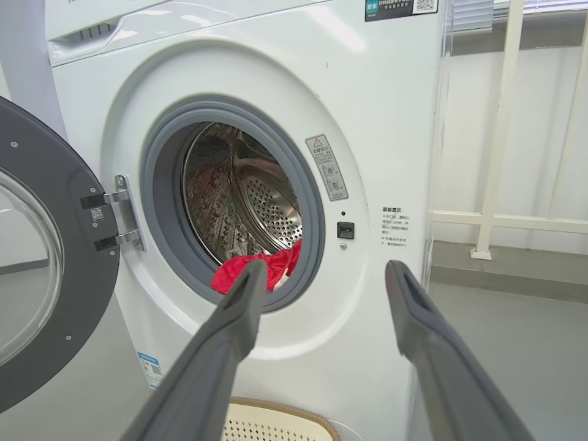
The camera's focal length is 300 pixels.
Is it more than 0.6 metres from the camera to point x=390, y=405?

No.

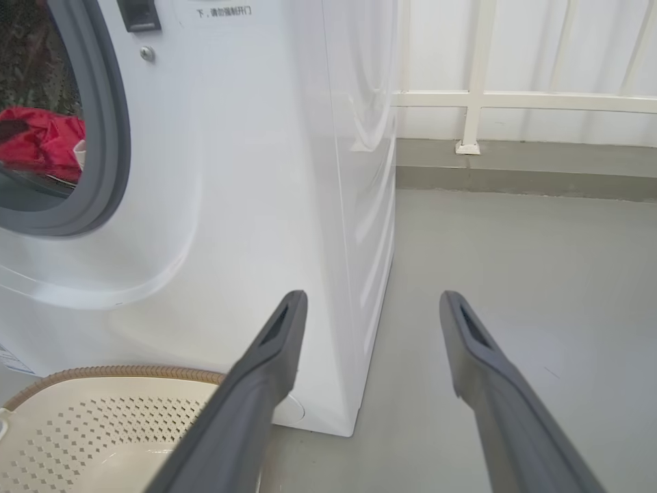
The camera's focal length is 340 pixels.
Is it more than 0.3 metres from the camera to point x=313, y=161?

No.

